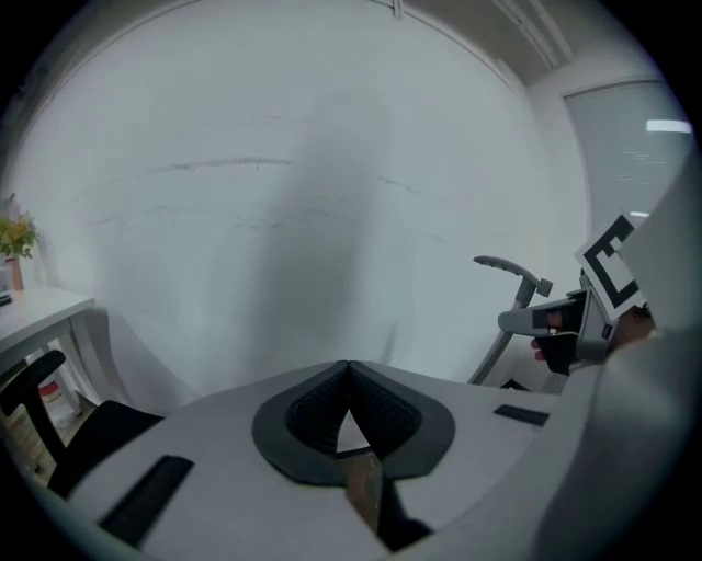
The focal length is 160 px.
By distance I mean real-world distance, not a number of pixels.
I'd like to know the distance between point (246,351) and point (224,187). A rough figure will do. Don't use digits.

thirty-six centimetres

What's the distance to point (284,274) from the camera position? A rough figure will do. Don't use digits.

thirty-three centimetres

Roughly how far is point (260,359) from point (284,274) in the actual scene? A rough figure will do. Don't use digits.

twenty-two centimetres

Estimate how far point (464,205) lies from point (489,357) in the physical scene. A rough figure will do. Don't use digits.

seventy-three centimetres

